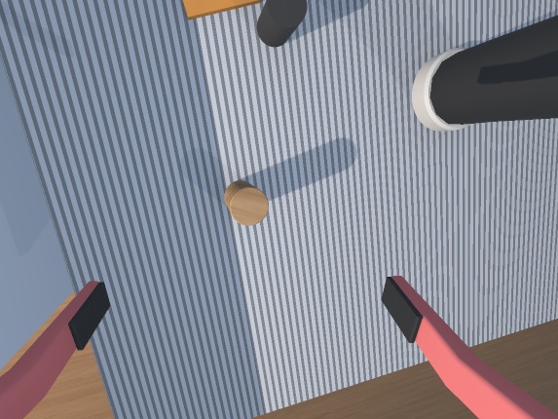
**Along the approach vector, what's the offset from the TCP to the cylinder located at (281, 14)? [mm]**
Approx. 197 mm

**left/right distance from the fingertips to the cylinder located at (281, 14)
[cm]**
Right: 3.3 cm

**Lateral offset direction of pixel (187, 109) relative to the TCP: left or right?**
Left

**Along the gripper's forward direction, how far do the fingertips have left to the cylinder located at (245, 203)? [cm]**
Approx. 14.1 cm

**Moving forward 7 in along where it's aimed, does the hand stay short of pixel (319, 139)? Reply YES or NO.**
YES

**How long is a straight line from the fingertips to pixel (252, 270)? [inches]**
Approx. 8.8 in

